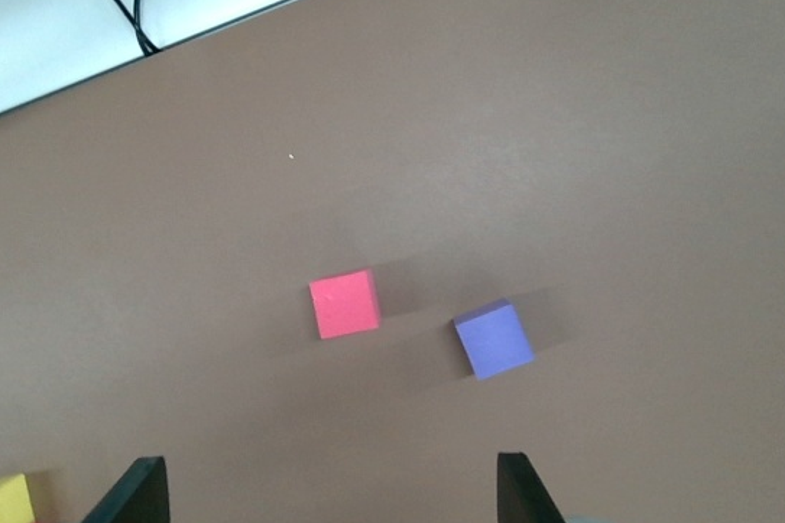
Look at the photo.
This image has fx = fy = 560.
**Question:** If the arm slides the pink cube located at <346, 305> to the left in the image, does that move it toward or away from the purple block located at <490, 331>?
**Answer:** away from

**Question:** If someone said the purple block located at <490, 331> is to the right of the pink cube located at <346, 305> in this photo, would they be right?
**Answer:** yes

